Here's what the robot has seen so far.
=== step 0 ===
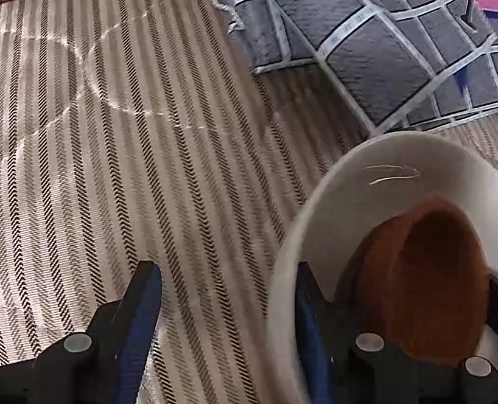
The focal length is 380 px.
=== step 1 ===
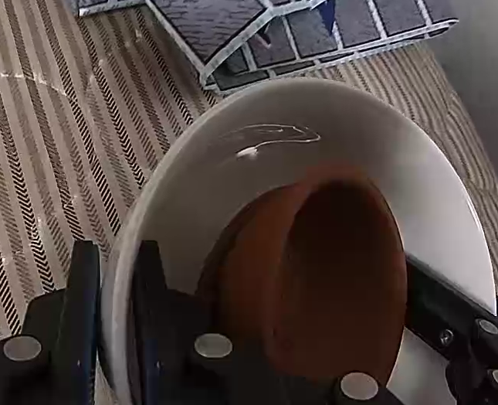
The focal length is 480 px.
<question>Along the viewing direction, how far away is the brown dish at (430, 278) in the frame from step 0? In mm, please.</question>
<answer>128 mm</answer>
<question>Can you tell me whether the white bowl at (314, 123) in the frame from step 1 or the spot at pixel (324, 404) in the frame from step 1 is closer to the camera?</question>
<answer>the spot at pixel (324, 404) in the frame from step 1</answer>
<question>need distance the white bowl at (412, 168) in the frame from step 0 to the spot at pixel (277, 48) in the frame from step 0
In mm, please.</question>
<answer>93 mm</answer>
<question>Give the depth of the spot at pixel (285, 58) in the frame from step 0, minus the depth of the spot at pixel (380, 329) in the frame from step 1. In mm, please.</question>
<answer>43 mm</answer>
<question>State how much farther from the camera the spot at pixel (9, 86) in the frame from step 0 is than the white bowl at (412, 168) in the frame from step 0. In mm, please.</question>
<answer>24 mm</answer>
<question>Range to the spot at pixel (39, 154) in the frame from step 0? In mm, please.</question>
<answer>148 mm</answer>
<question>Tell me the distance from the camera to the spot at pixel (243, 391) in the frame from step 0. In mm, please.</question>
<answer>135 mm</answer>
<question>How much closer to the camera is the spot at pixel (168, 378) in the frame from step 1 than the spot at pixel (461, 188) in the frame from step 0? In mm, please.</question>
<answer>57 mm</answer>
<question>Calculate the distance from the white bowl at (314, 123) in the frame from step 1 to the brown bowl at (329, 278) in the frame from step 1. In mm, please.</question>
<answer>45 mm</answer>
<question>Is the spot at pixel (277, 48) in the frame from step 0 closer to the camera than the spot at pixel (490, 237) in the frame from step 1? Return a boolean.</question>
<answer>true</answer>
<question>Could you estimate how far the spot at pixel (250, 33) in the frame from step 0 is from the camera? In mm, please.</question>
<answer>177 mm</answer>
